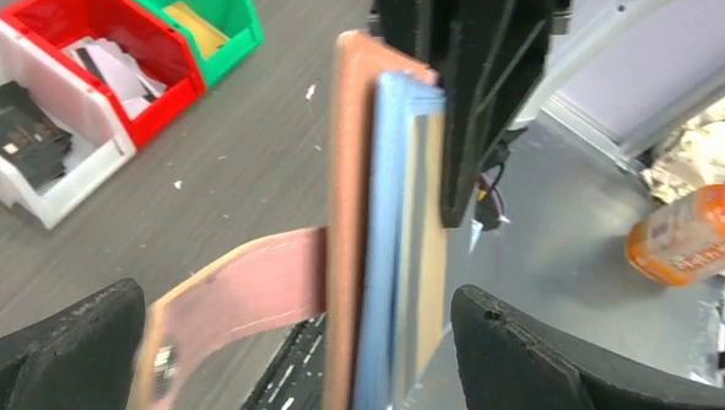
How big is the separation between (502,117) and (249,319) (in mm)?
132

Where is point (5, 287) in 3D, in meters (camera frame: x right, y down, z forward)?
(-0.323, 0.075, 0.442)

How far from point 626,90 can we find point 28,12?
2.692ft

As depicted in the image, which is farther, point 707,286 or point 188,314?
point 707,286

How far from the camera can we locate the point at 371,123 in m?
0.122

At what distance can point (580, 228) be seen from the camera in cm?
78.9

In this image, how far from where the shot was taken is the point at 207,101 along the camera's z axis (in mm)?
634

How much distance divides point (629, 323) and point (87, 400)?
0.764m

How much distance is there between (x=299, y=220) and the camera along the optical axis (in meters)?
0.607

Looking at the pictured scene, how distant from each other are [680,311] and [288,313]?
0.820 metres

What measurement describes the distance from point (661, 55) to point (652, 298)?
346mm

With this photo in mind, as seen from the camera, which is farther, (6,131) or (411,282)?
(6,131)

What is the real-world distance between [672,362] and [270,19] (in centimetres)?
71.3

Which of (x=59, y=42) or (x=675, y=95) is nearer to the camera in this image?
(x=59, y=42)

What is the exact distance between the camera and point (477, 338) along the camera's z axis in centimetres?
12.7

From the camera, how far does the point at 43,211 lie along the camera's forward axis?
449 mm

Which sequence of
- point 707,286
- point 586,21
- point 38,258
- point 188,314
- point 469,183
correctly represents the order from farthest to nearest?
point 707,286 > point 586,21 > point 38,258 > point 469,183 > point 188,314

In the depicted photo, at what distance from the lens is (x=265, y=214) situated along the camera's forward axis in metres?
0.591

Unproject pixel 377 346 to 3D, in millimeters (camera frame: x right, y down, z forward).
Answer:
(3, 35, 129)

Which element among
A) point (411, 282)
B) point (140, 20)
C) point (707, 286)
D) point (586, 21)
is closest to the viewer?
point (411, 282)

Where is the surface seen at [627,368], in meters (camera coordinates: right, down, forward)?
(0.042, 0.027, 0.089)

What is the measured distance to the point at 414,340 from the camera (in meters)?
0.161

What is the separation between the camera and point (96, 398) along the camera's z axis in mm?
107
